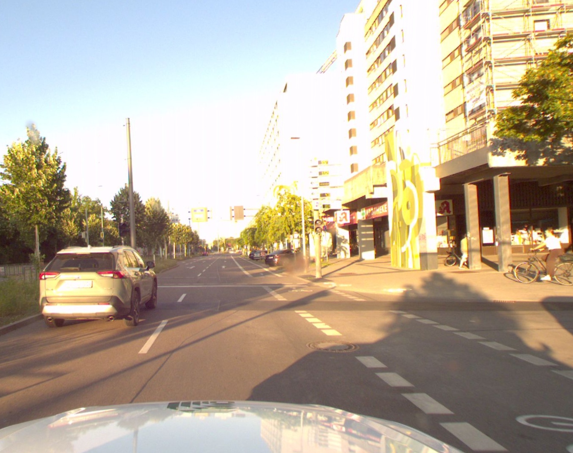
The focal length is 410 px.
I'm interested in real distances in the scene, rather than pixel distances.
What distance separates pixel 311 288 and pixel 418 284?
150 inches

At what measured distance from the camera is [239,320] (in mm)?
8643

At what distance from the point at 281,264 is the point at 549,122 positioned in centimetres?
2478

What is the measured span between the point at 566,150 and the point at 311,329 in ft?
54.1

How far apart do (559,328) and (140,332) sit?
23.3 feet

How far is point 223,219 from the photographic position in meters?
55.3

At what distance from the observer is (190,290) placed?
1556 cm

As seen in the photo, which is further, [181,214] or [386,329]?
[181,214]

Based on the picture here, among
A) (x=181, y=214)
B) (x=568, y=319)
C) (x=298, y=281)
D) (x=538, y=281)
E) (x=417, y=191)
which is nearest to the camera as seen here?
(x=568, y=319)

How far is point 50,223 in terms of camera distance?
1429cm

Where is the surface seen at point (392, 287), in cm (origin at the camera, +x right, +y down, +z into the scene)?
(363, 224, 1638)

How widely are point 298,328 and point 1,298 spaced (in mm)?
6528

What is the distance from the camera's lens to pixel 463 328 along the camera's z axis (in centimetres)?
797

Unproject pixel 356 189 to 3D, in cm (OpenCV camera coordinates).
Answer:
(479, -274, 3351)

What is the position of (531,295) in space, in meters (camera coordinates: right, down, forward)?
(6.61, 1.96, 13.40)

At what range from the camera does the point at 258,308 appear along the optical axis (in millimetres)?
10489

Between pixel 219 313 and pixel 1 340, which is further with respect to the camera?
pixel 219 313

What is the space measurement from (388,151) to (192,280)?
14.9 meters

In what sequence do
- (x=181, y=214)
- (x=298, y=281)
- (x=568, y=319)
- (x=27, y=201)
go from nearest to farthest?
(x=568, y=319)
(x=27, y=201)
(x=298, y=281)
(x=181, y=214)

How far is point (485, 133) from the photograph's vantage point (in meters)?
20.4

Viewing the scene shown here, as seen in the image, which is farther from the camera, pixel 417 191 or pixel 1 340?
pixel 417 191

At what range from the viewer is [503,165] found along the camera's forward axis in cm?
1925

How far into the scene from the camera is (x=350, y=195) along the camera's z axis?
3512 cm
